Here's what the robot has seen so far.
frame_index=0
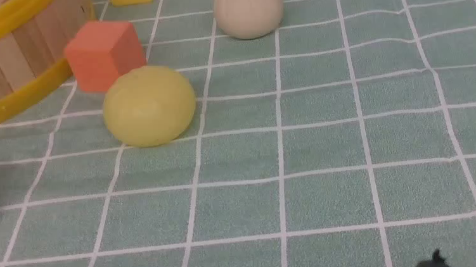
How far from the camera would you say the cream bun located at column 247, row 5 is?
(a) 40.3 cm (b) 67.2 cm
(a) 40.3 cm

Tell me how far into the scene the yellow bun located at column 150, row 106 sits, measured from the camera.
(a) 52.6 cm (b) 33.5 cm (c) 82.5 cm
(b) 33.5 cm

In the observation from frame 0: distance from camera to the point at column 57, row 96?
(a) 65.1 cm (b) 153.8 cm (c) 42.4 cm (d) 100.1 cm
(c) 42.4 cm

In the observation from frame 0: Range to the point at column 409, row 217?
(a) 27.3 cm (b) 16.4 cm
(a) 27.3 cm

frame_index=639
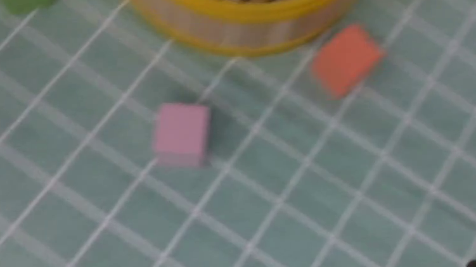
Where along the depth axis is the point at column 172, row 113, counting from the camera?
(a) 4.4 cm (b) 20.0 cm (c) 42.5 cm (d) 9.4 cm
(c) 42.5 cm

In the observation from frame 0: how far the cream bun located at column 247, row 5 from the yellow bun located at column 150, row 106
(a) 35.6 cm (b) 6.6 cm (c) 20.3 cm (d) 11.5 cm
(d) 11.5 cm

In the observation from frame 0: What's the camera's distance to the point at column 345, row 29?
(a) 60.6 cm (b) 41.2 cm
(b) 41.2 cm

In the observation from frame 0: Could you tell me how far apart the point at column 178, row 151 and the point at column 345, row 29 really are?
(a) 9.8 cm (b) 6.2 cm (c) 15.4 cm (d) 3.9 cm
(c) 15.4 cm

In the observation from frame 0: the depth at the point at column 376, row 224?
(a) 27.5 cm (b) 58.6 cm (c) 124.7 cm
(a) 27.5 cm

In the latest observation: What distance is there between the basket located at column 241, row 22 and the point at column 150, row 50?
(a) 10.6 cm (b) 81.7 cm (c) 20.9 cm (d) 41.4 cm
(a) 10.6 cm

